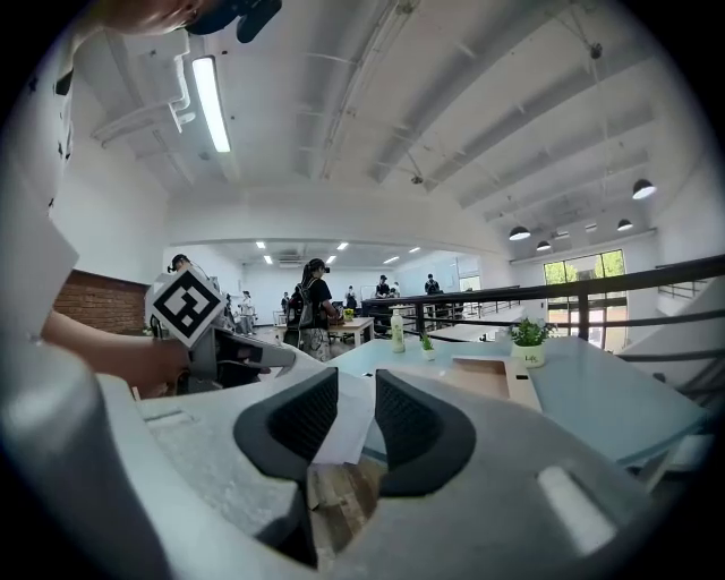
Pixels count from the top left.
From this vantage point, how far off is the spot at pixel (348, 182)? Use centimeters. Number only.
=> 325.5
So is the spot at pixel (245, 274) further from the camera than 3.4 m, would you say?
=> yes
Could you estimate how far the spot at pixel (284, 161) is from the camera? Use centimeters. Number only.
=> 249.7
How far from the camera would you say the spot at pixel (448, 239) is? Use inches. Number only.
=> 163.1
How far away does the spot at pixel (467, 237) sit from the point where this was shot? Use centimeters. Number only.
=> 447.3
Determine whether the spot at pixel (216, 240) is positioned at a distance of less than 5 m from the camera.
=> yes
